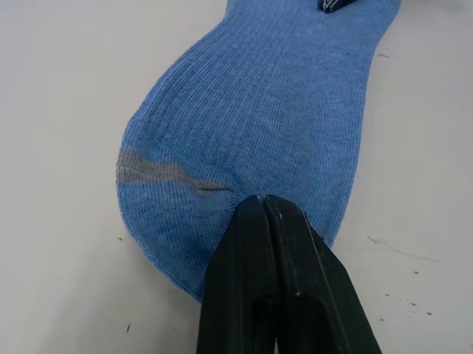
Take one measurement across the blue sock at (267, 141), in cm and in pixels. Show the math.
Real size ~ 8.1 cm
Edges: (139, 108), (355, 164)
Size in the image = sqrt((355 - 139)**2 + (164 - 108)**2) = 223 px
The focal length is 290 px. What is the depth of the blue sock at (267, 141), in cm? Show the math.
Depth = focal length * real size / size in the image = 290 * 8.1 / 223 = 10.5 cm
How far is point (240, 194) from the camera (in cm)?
10.0
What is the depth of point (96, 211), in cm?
10.6
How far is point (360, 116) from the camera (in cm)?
12.0
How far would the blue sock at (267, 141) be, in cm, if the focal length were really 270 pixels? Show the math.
Depth = focal length * real size / size in the image = 270 * 8.1 / 223 = 9.8 cm
